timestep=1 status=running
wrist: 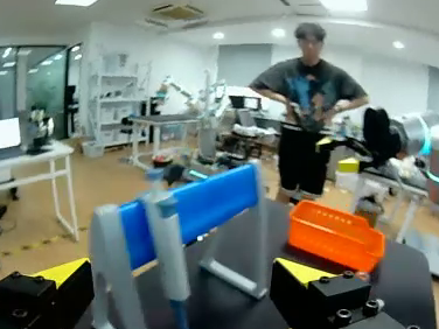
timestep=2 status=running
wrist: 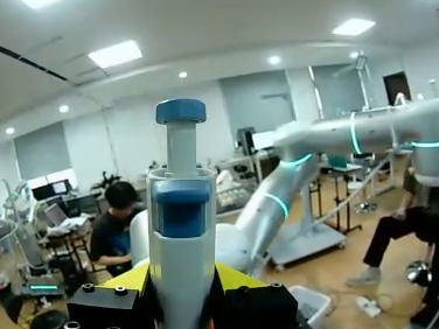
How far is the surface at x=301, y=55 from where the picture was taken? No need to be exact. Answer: 4.5 m
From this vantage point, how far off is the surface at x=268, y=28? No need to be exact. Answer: 3.2 m
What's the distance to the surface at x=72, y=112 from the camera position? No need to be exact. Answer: 4.4 m
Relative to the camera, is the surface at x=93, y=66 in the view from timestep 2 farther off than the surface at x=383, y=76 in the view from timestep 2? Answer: no
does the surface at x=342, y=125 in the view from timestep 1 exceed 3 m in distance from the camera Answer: yes
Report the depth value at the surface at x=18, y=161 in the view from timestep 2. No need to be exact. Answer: 4.6 m
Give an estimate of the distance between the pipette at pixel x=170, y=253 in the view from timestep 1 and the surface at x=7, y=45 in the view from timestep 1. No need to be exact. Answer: 5.9 m
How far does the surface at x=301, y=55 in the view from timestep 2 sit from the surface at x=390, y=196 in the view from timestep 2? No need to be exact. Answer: 3.1 m
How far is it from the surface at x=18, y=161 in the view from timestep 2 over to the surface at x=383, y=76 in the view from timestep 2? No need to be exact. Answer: 9.7 m
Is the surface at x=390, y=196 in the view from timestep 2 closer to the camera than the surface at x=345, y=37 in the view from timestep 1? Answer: yes
